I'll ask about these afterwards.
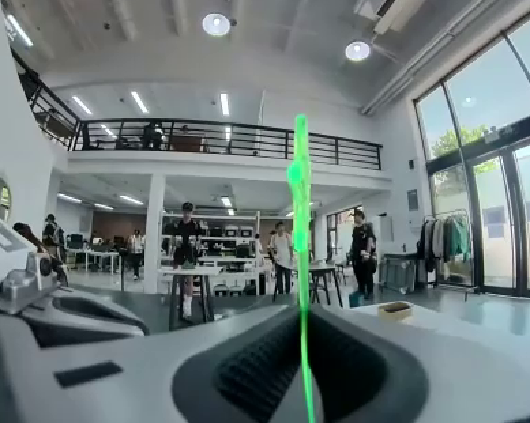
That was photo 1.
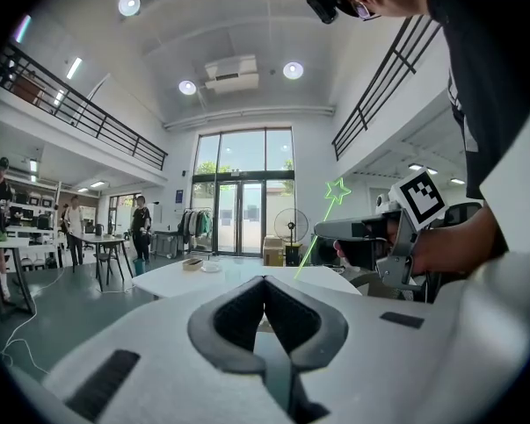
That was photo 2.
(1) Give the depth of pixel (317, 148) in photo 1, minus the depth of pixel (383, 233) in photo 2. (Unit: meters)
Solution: 4.73 m
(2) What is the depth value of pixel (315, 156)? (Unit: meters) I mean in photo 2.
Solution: 4.06 m
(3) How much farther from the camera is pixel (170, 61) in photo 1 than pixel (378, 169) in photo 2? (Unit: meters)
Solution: 1.52 m
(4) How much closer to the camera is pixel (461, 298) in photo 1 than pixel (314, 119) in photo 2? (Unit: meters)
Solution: 1.71 m
